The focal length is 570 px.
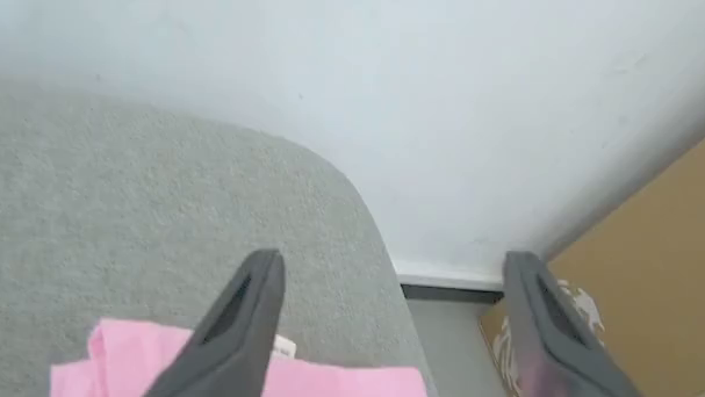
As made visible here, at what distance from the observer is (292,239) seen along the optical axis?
14.32 inches

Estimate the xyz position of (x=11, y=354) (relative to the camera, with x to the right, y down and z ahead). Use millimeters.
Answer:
(-137, 63, 241)

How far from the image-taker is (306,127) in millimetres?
557

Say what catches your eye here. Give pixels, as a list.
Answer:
- small white label (285, 347)

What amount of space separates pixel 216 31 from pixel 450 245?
463 millimetres

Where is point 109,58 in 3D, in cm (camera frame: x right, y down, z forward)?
(-18.5, -10.8, 45.5)

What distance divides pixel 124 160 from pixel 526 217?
1.900 feet

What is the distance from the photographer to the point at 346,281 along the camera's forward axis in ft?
1.19

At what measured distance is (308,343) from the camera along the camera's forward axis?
0.31 m

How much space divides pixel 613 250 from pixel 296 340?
52.5cm

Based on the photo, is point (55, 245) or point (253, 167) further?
point (253, 167)

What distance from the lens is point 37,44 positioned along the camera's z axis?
1.421 feet

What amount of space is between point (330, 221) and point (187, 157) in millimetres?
101

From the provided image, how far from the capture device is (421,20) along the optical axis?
19.05 inches

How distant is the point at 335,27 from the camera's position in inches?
18.64

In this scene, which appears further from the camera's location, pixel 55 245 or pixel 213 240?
pixel 213 240

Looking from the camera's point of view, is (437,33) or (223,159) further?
(437,33)

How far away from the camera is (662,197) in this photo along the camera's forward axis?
0.64 meters
